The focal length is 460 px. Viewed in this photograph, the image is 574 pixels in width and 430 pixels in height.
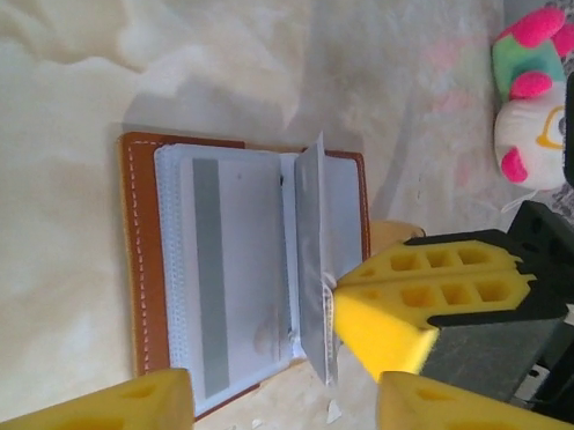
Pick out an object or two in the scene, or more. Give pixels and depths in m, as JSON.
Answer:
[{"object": "card", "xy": [229, 269], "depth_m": 0.171}, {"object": "wallet", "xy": [141, 257], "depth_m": 0.146}]

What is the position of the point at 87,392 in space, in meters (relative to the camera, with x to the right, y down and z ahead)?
(-0.061, 0.054, 0.136)

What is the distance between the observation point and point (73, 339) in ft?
0.439

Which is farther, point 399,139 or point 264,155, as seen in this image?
point 399,139

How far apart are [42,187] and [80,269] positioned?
1.05 inches

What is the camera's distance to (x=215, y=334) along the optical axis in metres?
0.164

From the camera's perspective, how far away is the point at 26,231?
125 mm

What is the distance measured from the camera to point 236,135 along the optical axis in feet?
0.635

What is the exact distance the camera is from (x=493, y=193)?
523 millimetres

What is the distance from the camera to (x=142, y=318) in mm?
146

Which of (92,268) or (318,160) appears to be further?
(318,160)

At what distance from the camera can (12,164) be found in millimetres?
123

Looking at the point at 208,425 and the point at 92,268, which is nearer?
the point at 92,268

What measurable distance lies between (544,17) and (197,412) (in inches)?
20.29

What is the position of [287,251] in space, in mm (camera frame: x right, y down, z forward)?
(0, 16, 200)

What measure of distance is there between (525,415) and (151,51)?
0.501 ft

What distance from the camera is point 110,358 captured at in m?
0.143

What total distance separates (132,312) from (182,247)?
0.026m
